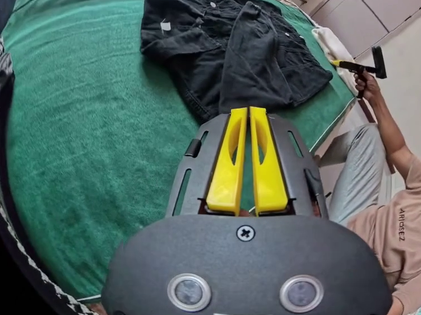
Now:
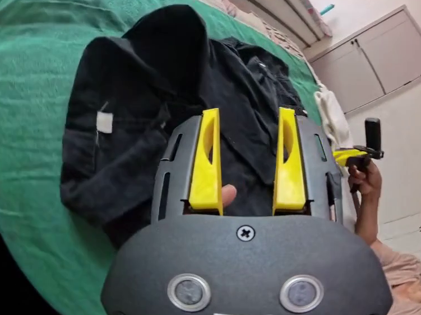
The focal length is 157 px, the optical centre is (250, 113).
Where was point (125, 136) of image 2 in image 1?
[178, 32]
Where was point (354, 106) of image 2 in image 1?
[361, 50]
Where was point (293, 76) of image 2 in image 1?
[287, 17]
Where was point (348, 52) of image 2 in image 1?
out of view
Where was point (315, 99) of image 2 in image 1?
[313, 35]
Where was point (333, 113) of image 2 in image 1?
[333, 44]
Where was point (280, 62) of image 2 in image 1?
[271, 5]
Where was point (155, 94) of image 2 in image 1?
[191, 15]
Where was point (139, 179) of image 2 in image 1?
[190, 45]
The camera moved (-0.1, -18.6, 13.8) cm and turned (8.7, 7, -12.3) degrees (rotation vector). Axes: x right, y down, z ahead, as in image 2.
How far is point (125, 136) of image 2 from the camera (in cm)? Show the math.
Match in image 1: (178, 32)
Lens distortion: too large to triangulate
Depth by eye ≈ 15.1 cm
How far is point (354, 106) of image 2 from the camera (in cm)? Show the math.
Match in image 1: (361, 50)
Lens distortion: too large to triangulate
Depth by eye ≈ 204.6 cm
